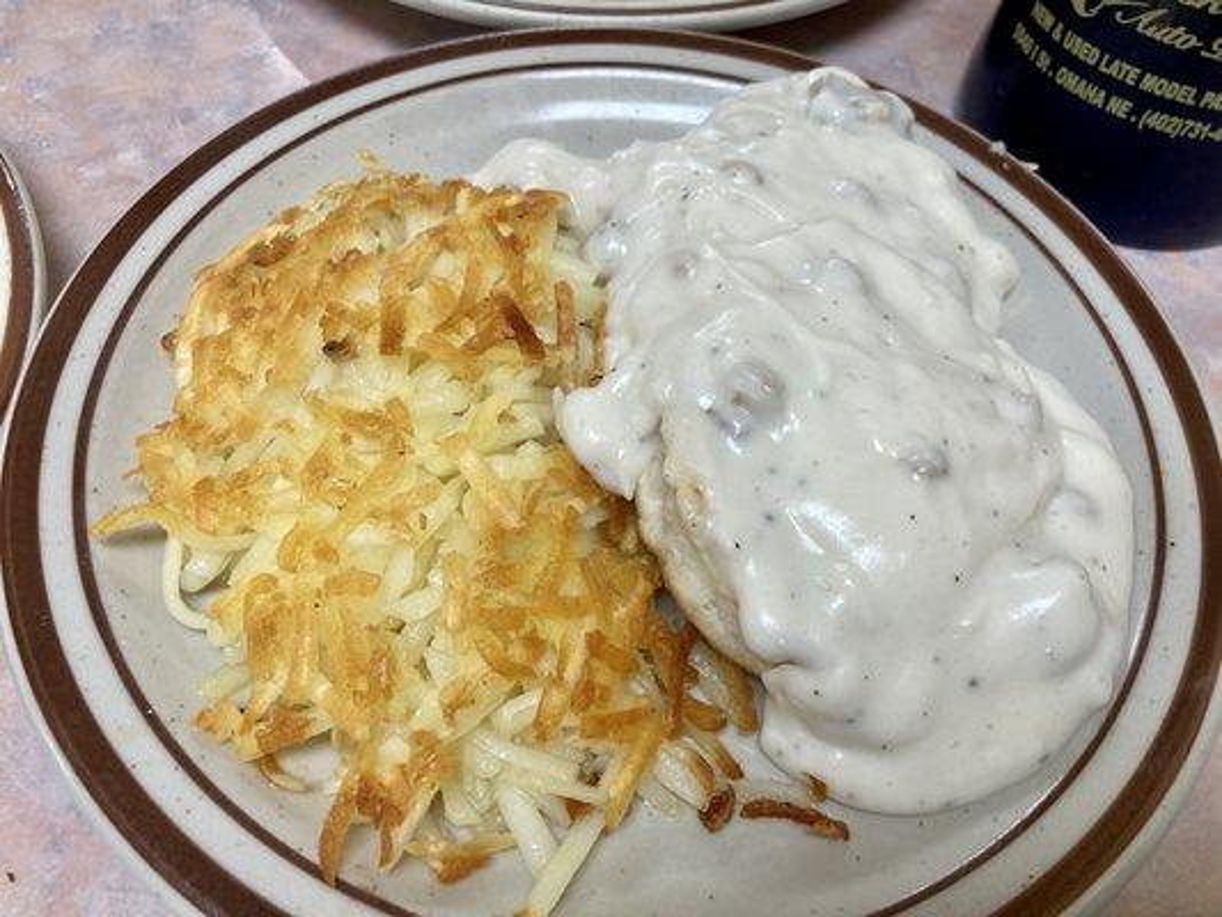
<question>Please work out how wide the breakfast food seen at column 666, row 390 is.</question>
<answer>8.4 in</answer>
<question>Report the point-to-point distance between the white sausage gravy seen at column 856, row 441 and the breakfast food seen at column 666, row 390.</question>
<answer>1.6 in</answer>
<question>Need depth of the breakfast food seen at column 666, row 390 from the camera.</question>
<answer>14.3 in</answer>
